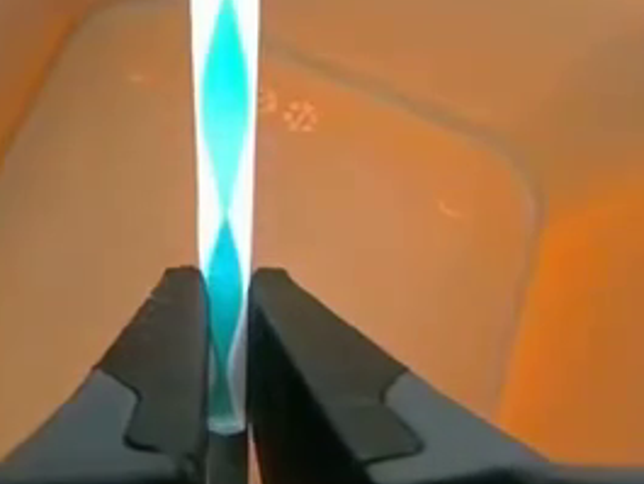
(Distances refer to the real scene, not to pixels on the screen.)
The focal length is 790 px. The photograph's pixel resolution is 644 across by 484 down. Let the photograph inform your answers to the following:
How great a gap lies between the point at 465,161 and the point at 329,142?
0.100 ft

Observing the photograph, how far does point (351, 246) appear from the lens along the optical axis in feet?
0.559

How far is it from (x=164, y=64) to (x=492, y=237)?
8.0cm

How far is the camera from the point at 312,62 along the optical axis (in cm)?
18.0

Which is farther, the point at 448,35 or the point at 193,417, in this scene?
the point at 448,35

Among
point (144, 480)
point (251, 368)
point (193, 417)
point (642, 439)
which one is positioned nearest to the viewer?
point (144, 480)

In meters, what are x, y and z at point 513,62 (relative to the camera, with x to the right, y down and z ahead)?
(0.037, -0.036, 0.164)

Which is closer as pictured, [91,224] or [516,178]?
[91,224]

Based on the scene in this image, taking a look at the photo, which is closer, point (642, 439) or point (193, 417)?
point (193, 417)

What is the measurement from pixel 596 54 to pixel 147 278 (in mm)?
93

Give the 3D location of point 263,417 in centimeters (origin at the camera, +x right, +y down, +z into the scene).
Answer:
(-0.7, 2.0, 9.4)

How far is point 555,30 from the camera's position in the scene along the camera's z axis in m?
0.154

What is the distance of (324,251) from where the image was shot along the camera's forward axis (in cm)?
16.8

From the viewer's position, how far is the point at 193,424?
64mm

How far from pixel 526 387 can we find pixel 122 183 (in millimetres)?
89

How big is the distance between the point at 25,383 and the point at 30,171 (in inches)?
1.71

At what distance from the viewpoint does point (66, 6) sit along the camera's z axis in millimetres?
160

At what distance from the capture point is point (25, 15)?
0.465ft

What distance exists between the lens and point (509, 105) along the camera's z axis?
6.90 inches

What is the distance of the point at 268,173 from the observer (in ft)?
0.560

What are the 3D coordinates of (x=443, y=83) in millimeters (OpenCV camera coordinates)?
(25, -34, 176)

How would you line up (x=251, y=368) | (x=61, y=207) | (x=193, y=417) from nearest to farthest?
1. (x=193, y=417)
2. (x=251, y=368)
3. (x=61, y=207)

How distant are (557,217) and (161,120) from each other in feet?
0.283
